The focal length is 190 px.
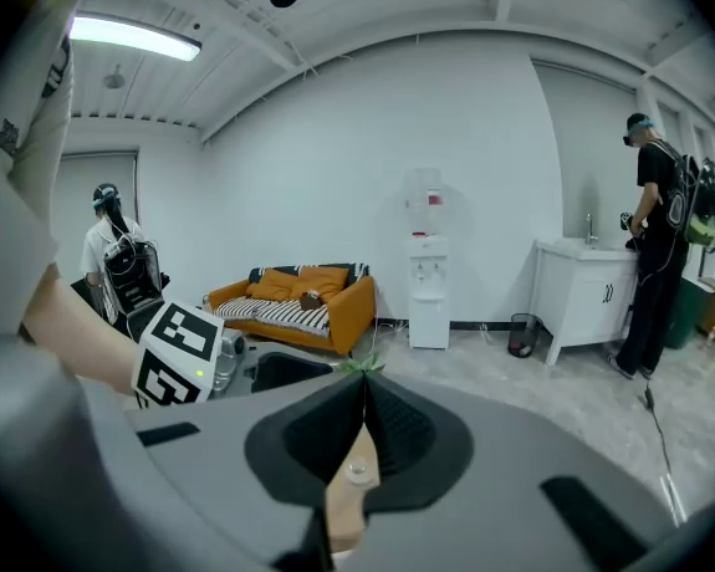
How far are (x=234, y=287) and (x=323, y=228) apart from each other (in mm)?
1385

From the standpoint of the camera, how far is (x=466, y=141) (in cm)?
112.2

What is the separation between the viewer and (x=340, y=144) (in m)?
1.509

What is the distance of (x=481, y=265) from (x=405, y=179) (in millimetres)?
935

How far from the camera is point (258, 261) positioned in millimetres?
2382

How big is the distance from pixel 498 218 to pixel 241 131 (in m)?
3.169

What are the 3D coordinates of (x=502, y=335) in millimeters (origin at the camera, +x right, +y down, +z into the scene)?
(1323, 460, 1428)

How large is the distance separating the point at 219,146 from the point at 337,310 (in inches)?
123.79

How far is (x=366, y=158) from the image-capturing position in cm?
147.1

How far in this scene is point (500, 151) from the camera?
1044 mm

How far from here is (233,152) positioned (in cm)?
201.4

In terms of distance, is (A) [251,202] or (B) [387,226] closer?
(B) [387,226]

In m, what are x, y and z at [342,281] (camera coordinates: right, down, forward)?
(-0.142, -0.041, 1.775)

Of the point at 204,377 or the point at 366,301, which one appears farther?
the point at 366,301

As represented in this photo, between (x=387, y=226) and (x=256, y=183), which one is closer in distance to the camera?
(x=387, y=226)

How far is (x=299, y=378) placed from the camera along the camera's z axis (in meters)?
0.235

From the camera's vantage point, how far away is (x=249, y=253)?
2.404 m

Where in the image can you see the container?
[358, 471]
